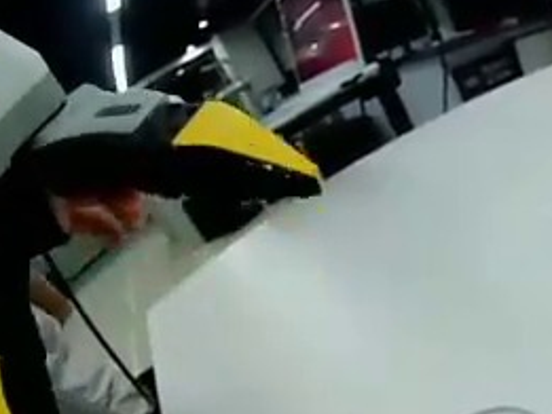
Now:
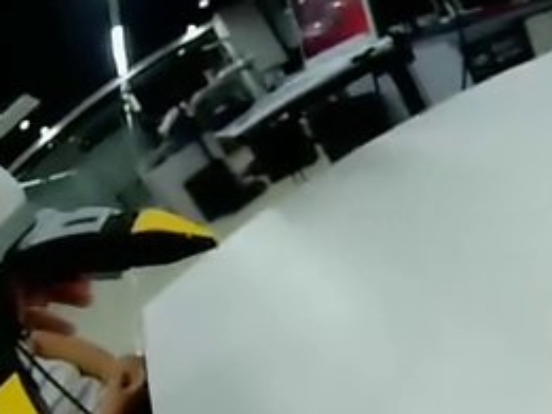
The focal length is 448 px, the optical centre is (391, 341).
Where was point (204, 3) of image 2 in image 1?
[203, 24]
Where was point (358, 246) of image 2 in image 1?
[343, 249]
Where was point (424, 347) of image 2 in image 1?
[391, 324]
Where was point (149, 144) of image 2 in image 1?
hidden
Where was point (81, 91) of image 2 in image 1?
hidden
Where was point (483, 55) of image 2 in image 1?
[473, 78]
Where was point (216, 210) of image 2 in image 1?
[215, 231]
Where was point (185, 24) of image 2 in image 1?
[184, 44]
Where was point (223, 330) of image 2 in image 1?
[223, 323]
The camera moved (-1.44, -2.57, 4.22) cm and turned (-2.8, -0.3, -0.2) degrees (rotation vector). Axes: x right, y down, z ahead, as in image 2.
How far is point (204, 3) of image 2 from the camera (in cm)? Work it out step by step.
Same point in image 1: (203, 24)
Lens distortion: too large to triangulate
Estimated depth ≈ 319.3 cm
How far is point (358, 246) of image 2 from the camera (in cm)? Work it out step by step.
Same point in image 1: (343, 249)
Lens distortion: small
Corrected for the turn = (343, 249) rotated by (2.8, 0.3, 0.2) degrees = (345, 226)
Parallax in y = 226 - 246 = -20 px
Pixels from centre = 226 - 341 = -115 px
Depth = (focal length * move down - pixels from centre * move ahead) / parallax = (448 * (-2.57) - (-115) * 4.22) / (-20) = (-1151.36 - (-485.3)) / (-20) = -666.06 / (-20) = 33.3 cm
